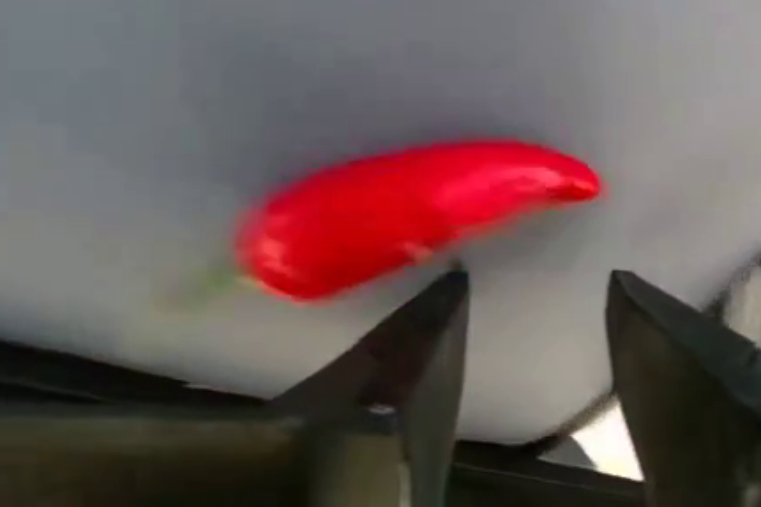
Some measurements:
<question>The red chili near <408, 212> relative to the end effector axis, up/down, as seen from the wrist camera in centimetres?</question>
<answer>up: 2.3</answer>
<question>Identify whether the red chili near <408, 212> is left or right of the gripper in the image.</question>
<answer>left</answer>
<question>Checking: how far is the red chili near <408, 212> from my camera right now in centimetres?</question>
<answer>8.7</answer>
